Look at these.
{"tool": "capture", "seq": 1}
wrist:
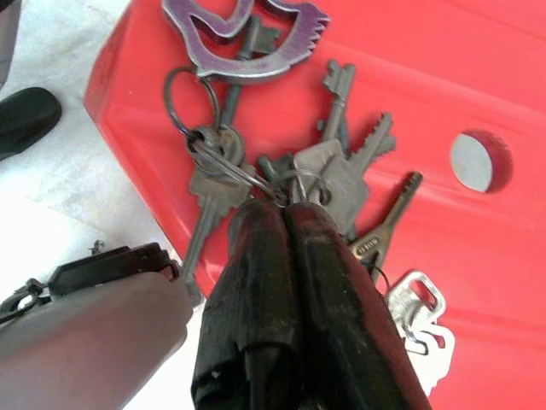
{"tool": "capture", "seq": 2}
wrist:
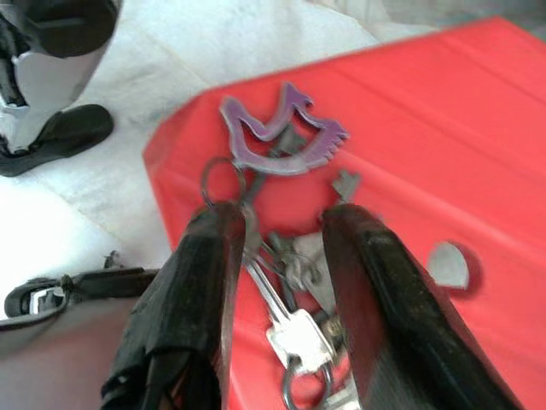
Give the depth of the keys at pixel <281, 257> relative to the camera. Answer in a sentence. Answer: It's about 0.142 m away.
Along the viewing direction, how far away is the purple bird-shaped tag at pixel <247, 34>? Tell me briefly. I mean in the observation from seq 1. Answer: 0.121 m from the camera.
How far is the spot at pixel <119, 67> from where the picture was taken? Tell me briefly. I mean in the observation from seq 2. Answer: Approximately 0.596 m.
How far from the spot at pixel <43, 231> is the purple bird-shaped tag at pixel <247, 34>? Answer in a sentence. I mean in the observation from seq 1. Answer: I get 0.528 m.
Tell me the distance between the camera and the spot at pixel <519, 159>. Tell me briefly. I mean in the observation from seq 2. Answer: 0.176 m or so.
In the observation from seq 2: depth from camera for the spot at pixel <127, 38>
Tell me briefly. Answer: Roughly 0.605 m from the viewpoint.
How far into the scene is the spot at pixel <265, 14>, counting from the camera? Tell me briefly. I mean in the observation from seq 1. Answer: Approximately 0.126 m.
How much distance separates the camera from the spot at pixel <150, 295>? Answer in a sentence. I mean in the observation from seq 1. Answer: I'd say 0.244 m.
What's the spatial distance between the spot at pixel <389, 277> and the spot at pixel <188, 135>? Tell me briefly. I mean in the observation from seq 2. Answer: Around 0.113 m.
